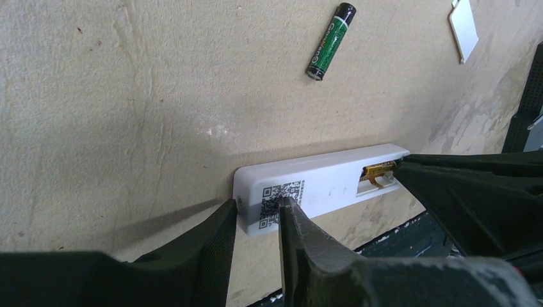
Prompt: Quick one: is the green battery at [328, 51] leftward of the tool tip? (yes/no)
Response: No.

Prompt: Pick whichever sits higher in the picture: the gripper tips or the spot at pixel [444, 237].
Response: The gripper tips.

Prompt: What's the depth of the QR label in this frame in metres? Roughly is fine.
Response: Approx. 0.15 metres.

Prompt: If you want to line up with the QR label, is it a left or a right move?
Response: Right.

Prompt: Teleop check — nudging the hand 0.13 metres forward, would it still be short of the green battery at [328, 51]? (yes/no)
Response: No.

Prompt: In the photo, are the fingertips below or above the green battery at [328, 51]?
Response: Below.

